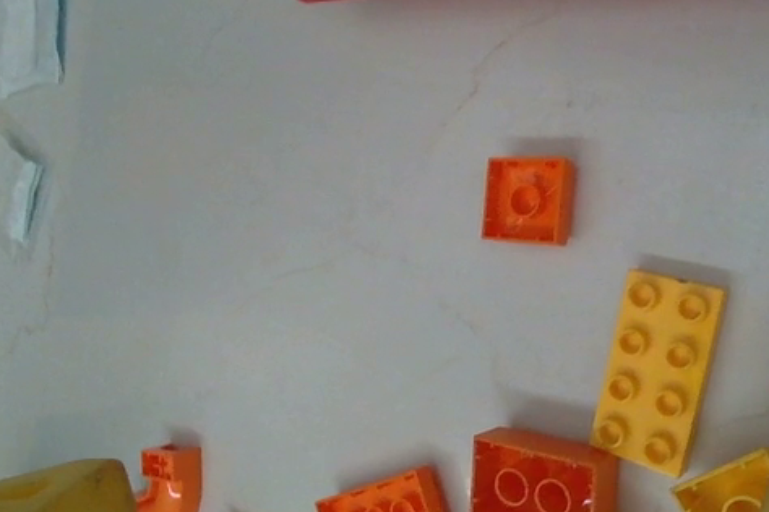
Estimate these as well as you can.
How much jaw opening does the small yellow block @ (x=662, y=347) require?

About 3.1 centimeters, judging by the image.

distance from camera to the small yellow block @ (x=662, y=347)?

Around 20.9 centimeters.

Measure longest side of the small yellow block @ (x=662, y=347).

Best guess, 6.2 centimeters.

So how far away from us is the orange brick @ (x=544, y=488) in this picture?

The orange brick @ (x=544, y=488) sits about 22.0 centimeters away.

